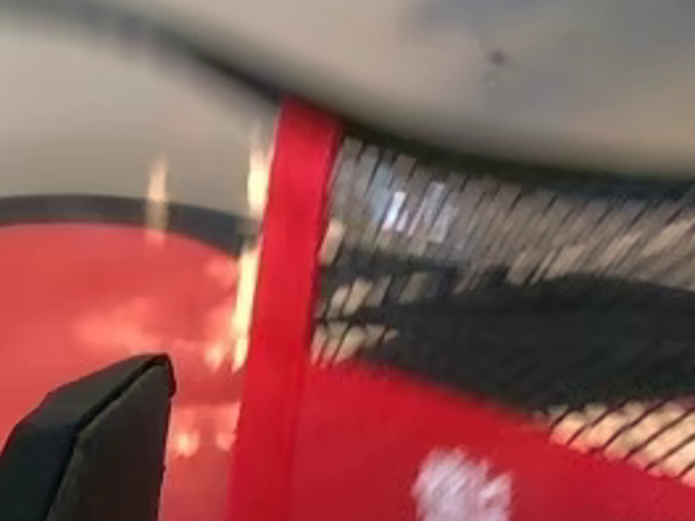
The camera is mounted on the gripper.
distance camera to the spot at (230, 301): 10.2 in.
distance camera to the spot at (167, 280): 10.4 in.
distance camera to the spot at (159, 309): 10.2 in.
distance camera to the spot at (17, 190): 11.6 in.
range the spot at (230, 301) to the spot at (17, 190): 3.1 in.
